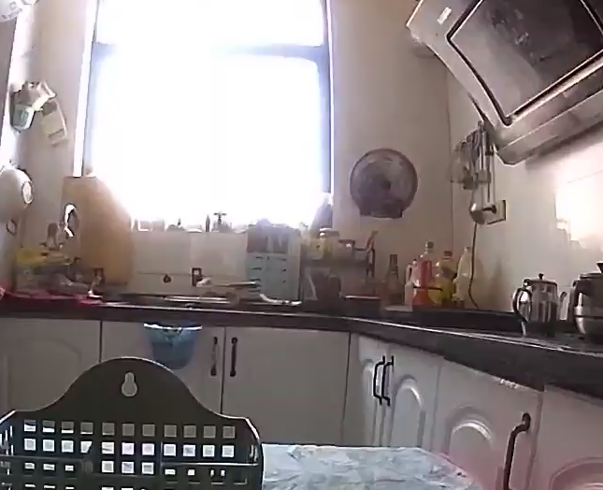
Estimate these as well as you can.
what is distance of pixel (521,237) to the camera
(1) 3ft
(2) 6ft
2
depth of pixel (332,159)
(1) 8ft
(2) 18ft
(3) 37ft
1
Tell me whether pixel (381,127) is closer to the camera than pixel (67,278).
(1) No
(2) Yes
1
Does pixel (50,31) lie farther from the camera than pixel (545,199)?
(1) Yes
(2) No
1
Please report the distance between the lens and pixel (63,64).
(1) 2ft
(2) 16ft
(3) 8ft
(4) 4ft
3
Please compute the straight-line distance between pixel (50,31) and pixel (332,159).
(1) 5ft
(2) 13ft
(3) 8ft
1
